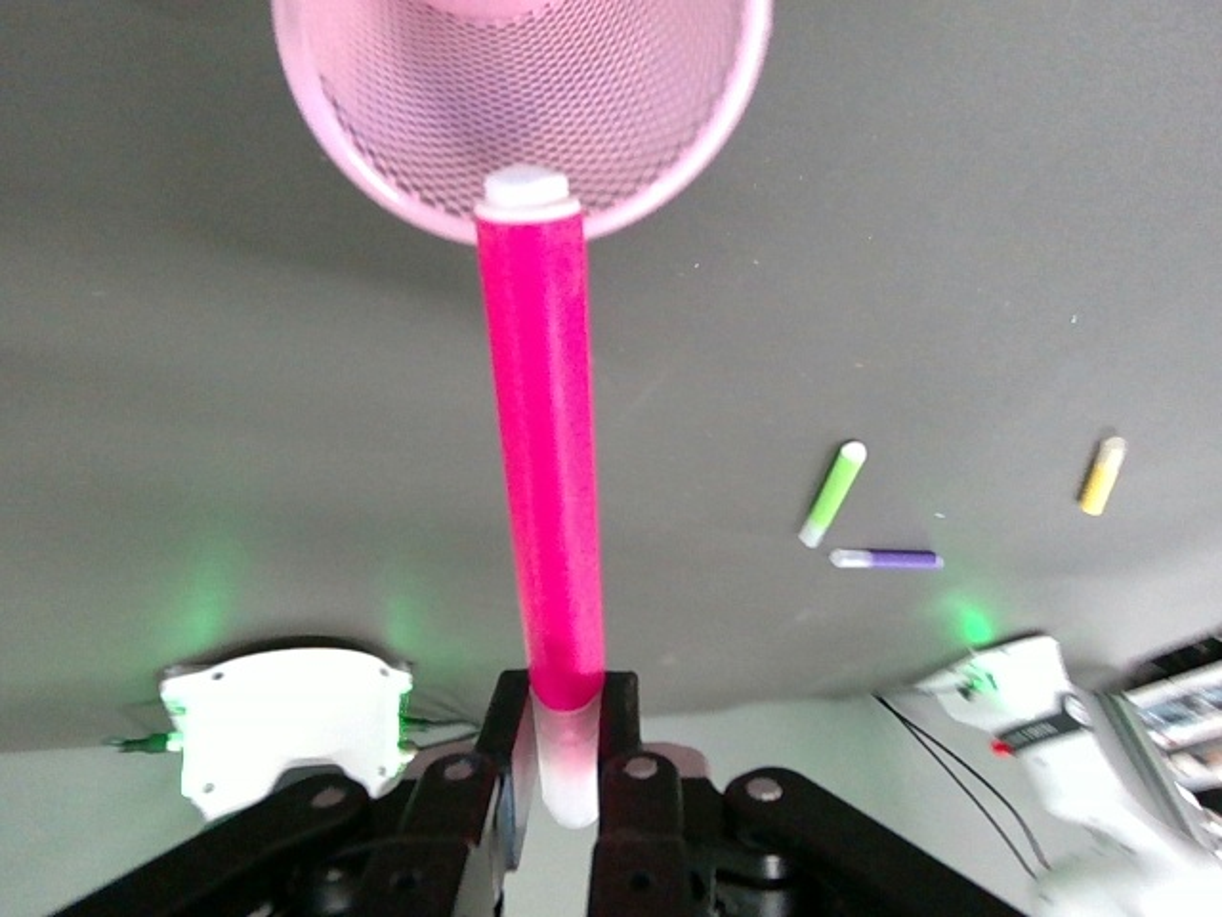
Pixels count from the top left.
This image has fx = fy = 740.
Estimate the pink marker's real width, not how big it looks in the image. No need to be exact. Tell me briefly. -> Something like 15 mm.
